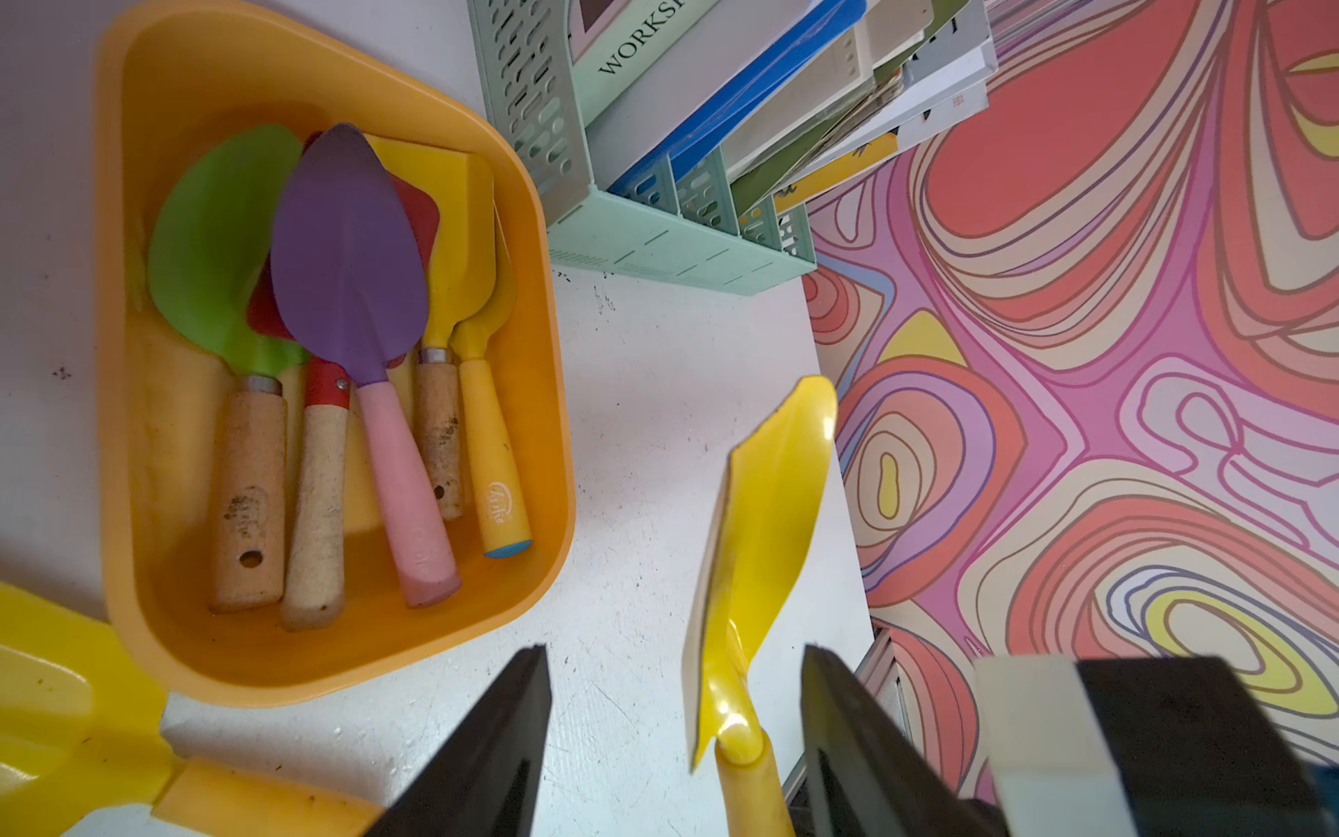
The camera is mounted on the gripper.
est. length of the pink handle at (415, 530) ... 10.1 cm
